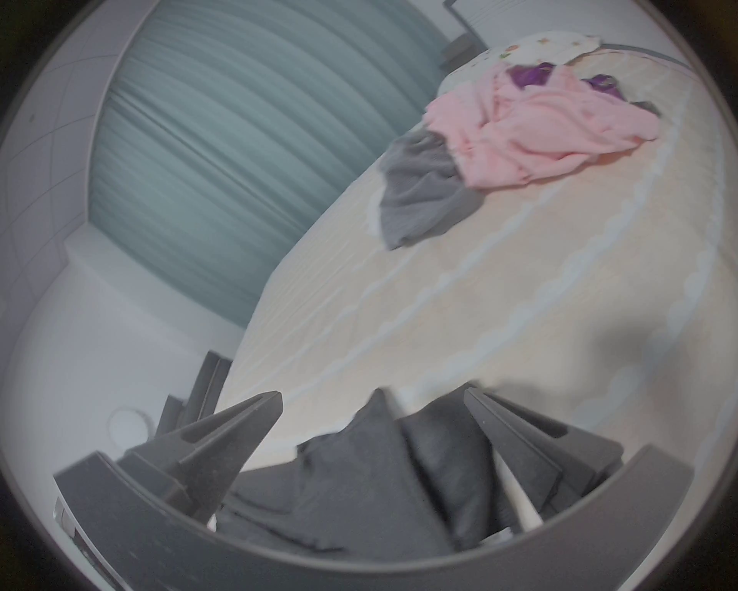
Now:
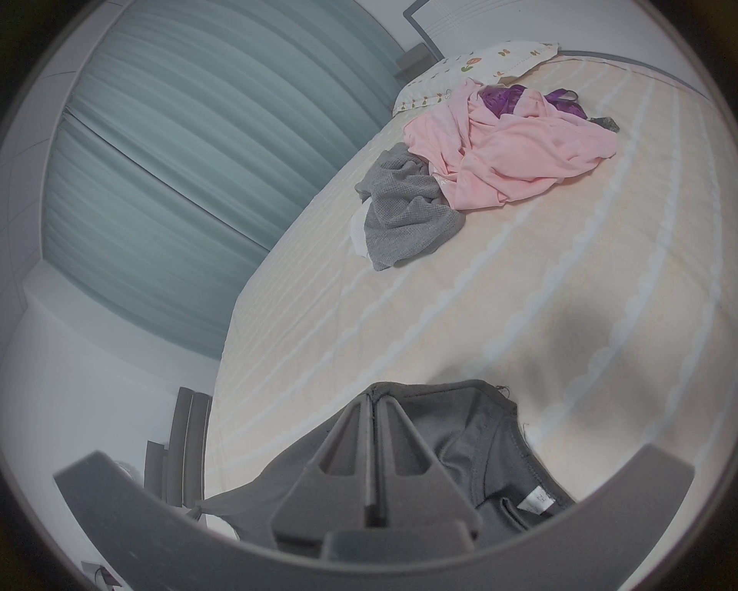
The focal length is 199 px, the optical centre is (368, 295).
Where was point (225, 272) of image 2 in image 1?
[261, 249]
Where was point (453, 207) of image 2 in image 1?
[469, 184]
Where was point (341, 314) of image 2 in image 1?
[347, 291]
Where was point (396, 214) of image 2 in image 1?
[405, 190]
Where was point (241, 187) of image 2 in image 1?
[282, 169]
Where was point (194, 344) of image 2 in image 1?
[226, 314]
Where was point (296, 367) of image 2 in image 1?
[300, 339]
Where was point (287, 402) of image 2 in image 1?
[285, 372]
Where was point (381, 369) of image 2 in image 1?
[368, 348]
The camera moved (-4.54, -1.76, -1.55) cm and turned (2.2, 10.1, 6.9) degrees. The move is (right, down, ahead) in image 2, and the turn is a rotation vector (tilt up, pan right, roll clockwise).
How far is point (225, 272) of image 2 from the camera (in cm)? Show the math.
Same point in image 1: (261, 249)
Lens distortion: too large to triangulate
Estimated depth: about 142.0 cm
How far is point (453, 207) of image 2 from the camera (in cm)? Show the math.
Same point in image 1: (469, 184)
Lens distortion: too large to triangulate
Estimated depth: about 23.9 cm
